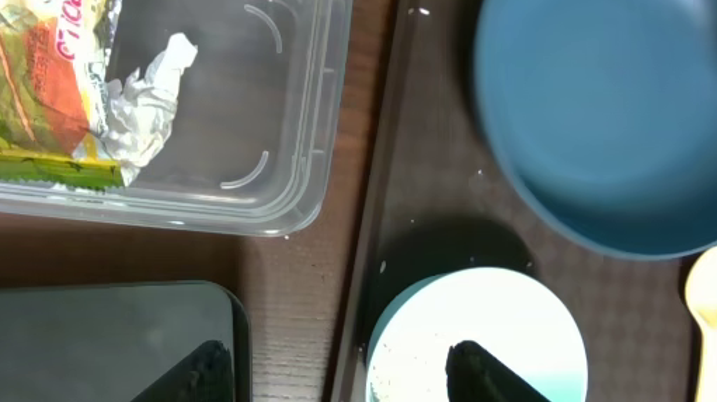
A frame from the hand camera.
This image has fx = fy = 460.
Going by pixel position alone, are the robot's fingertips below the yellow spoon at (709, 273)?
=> Yes.
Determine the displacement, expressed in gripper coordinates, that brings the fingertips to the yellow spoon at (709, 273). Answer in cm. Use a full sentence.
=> Move the gripper 24.6 centimetres to the right, 10.0 centimetres down and 17.6 centimetres forward.
